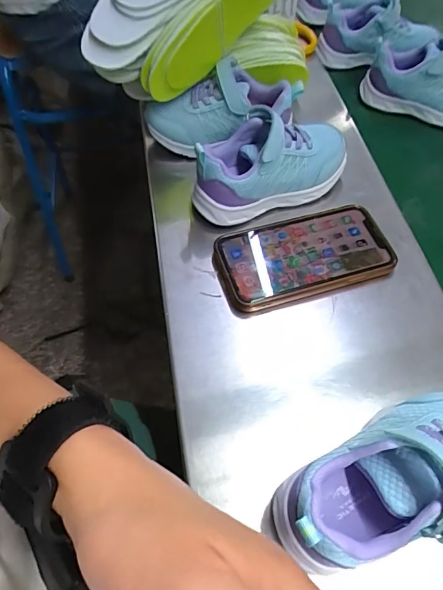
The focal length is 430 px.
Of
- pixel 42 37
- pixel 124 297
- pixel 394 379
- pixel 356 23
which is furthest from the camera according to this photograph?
pixel 124 297

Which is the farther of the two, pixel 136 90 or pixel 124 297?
pixel 124 297

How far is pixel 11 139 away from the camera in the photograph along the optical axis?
1.319m

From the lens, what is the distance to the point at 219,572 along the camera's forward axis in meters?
0.128

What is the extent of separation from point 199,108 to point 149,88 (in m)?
0.053

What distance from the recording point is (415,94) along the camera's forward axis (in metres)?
0.506

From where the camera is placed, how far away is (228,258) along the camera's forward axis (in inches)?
14.67

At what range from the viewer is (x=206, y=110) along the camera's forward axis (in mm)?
428

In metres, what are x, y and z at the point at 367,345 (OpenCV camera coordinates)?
(0.119, 0.041, 0.347)

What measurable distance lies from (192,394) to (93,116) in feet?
2.679

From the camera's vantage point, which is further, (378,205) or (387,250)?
(378,205)

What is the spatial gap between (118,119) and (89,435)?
89.3cm

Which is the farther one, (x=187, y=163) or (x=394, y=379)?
(x=187, y=163)

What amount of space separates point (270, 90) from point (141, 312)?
79.8cm

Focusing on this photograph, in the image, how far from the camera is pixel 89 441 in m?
0.174

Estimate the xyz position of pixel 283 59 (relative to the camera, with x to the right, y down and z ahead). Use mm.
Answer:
(62, -238, 431)

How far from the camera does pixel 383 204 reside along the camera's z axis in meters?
0.430

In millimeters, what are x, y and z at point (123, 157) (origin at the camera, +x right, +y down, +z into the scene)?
(-318, -446, 1383)

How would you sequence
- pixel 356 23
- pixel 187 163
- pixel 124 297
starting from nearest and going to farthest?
pixel 187 163 → pixel 356 23 → pixel 124 297

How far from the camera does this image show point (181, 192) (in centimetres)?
51.1

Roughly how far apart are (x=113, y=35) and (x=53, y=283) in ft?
3.117

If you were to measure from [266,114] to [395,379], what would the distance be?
0.823ft

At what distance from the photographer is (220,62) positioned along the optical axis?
1.380 ft
